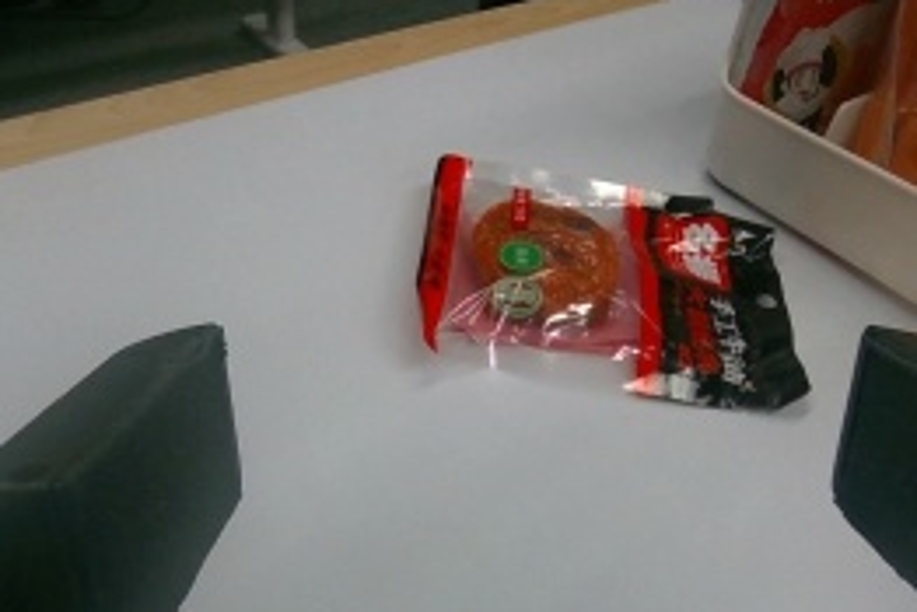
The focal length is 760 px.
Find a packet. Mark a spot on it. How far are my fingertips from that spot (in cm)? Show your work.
Where the fingertips would meet: at (523, 366), depth ≈ 10.8 cm
Packet: at (579, 267), depth ≈ 29.7 cm
Ahead = object depth - fingertip depth = 29.7 - 10.8 = 18.9 cm
Right of the fingertips ≈ 3.0 cm
Down from the fingertips ≈ -4.7 cm
Straight-line distance = √(ahead² + right² + down²) = √(18.9² + 3.0² + (-4.7)²) = 19.7 cm
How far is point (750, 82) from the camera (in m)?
0.341
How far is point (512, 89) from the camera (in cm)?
42.9
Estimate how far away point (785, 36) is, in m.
0.323
